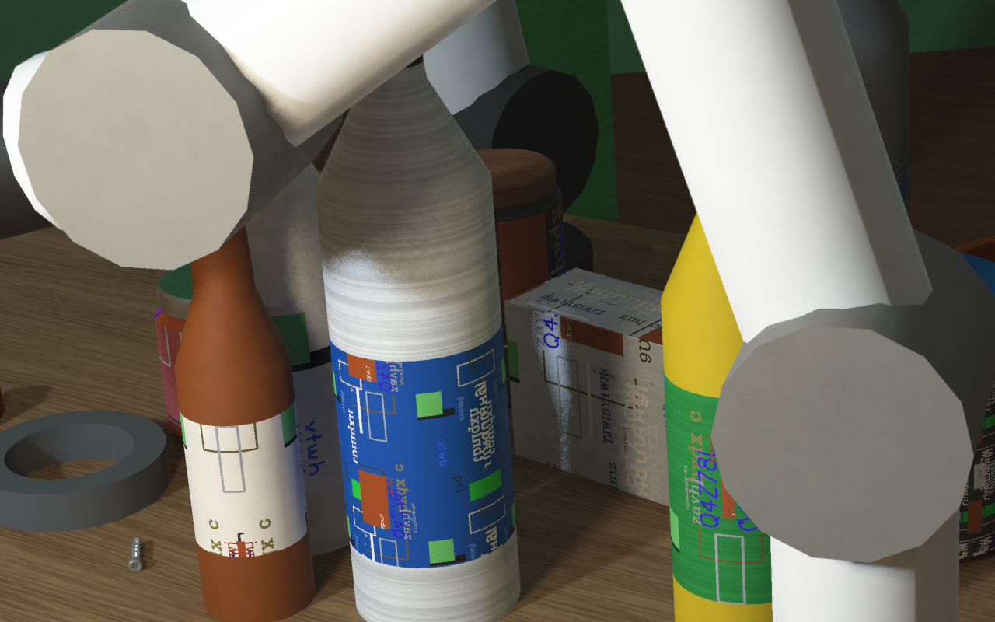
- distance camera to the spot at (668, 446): 1.2 metres.
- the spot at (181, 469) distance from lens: 1.5 metres.
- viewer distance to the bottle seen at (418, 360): 1.2 metres.
